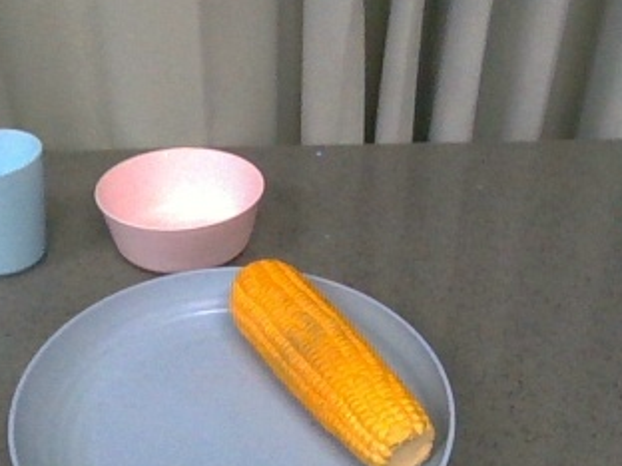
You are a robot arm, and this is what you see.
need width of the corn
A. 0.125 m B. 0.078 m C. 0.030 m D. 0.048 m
D
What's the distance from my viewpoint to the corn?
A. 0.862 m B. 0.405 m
B
